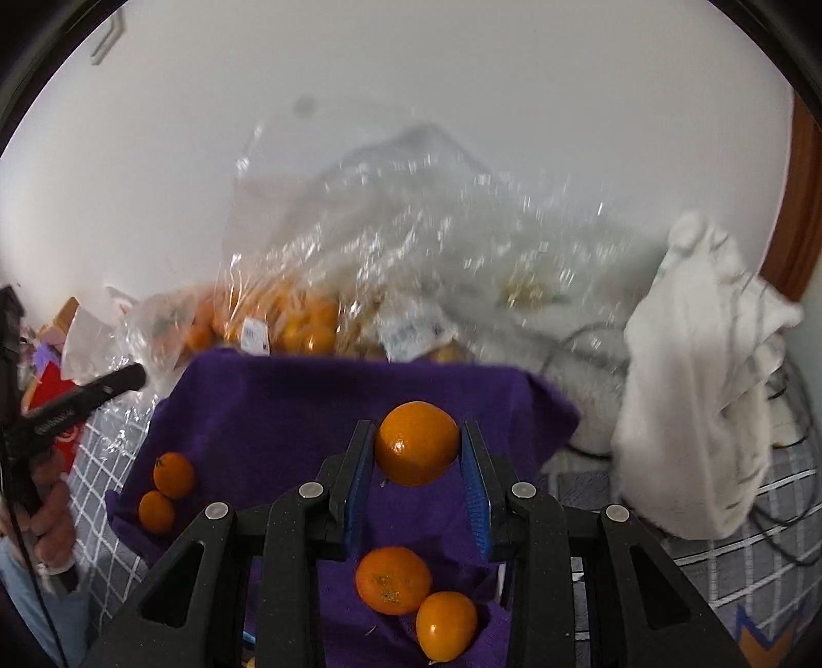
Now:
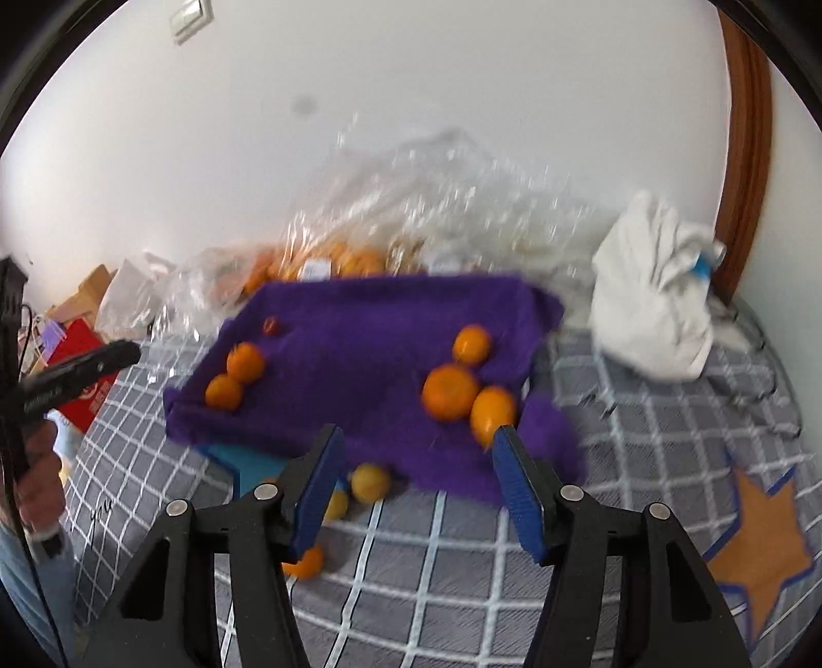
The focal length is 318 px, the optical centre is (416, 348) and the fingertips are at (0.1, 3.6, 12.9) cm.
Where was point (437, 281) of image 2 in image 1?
[399, 367]
